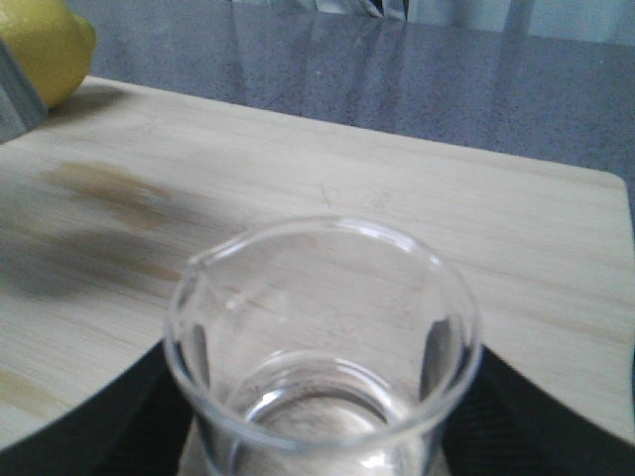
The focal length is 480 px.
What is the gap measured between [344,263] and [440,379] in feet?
0.226

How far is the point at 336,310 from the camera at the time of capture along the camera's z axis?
0.145 metres

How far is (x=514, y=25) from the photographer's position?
544 mm

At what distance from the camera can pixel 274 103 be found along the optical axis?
0.365m

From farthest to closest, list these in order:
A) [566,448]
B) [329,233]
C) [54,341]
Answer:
[329,233], [54,341], [566,448]

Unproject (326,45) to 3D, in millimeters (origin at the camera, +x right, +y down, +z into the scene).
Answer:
(6, -184, 491)

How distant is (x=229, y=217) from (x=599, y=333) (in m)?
0.143

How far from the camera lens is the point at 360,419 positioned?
12.1 cm

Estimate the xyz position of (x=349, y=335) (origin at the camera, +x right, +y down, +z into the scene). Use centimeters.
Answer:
(0.8, 3.1, 13.8)

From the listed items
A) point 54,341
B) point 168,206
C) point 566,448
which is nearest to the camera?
point 566,448

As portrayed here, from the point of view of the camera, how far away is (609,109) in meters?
0.360

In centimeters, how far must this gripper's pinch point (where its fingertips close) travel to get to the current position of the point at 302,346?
1.4

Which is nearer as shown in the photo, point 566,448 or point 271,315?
point 566,448

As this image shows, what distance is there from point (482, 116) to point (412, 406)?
276mm

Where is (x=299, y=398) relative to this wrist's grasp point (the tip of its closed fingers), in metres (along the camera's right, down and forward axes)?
(-0.006, 0.011, 0.006)

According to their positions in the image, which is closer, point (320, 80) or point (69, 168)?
point (69, 168)

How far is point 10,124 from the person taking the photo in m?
0.133

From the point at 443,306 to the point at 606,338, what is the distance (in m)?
0.051

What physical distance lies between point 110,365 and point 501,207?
16.7cm

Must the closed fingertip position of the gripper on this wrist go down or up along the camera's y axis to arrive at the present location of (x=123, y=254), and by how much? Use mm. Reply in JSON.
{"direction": "up", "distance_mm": 22}

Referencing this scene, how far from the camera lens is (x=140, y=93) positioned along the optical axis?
0.323m

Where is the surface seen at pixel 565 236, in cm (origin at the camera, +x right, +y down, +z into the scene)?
(9.9, 0.4, 19.9)

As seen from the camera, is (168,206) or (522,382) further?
(168,206)

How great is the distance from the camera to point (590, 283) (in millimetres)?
176

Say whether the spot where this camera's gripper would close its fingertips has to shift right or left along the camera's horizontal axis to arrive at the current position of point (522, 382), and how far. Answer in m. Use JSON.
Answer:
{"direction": "right", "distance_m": 0.036}

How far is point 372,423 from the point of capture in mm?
119

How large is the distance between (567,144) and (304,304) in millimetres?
246
